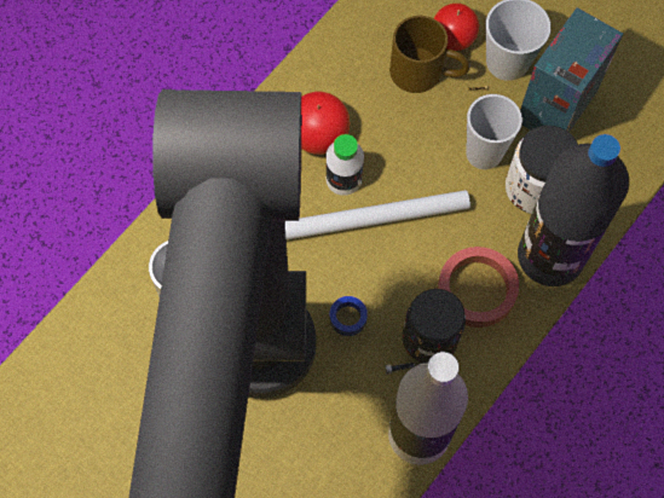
Tell me how far into the scene the box at (x=569, y=73) sits, measured from the camera.
Answer:
Roughly 1.48 meters.
At what distance from the camera does the bottle at (x=427, y=410) appear?
Answer:
Roughly 1.25 meters.
Along the viewing direction, how far away is the mug at (x=421, y=46)?
Answer:
Roughly 1.65 meters.
how far away is the bottle at (x=427, y=410) from the mug at (x=421, y=46)
Answer:
Roughly 0.60 meters.
Pick the farther one: the surface at (x=287, y=381) or the surface at (x=148, y=175).
Answer:
The surface at (x=148, y=175).
From where this photo was taken, how far away is the surface at (x=575, y=92)?
Answer:
Roughly 1.48 meters.
